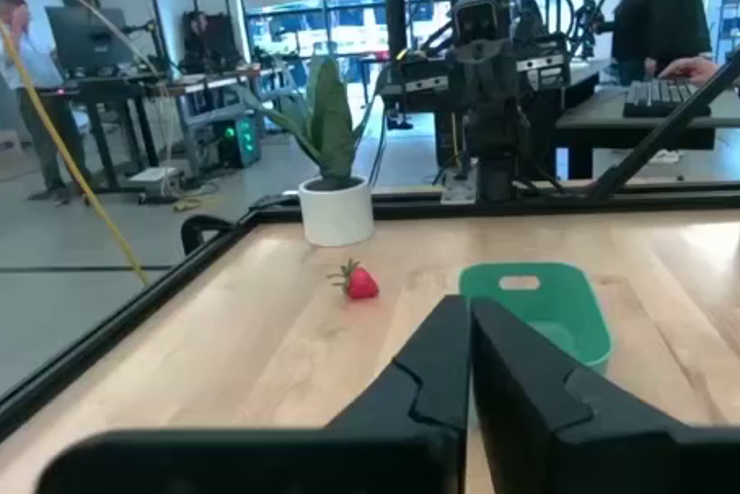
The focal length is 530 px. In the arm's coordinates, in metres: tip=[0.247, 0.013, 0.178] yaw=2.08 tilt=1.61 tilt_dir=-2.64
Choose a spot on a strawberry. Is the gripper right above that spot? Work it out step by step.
Strawberry: pixel (359, 284)
Going straight down, the gripper lands: below the picture
Error right in the picture: about -0.087 m
Error up in the picture: about 0.400 m
Picture right, in the arm's axes = (cos(yaw), sin(yaw)) = (cos(2.08), sin(2.08)) = (-0.487, 0.873)
Picture up, in the arm's axes = (-sin(yaw), cos(yaw)) = (-0.873, -0.487)
Move = error right * picture right + error up * picture up = -0.087 * (-0.487, 0.873) + 0.400 * (-0.873, -0.487) = (-0.307, -0.271) m
New position = tip + move = (0.247, 0.013) + (-0.307, -0.271) = (-0.060, -0.258) m
Length of the move = sqrt((-0.307)^2 + (-0.271)^2) = 0.409 m
Lined up (within 0.02 m)? 0.409 >= 0.02, so no
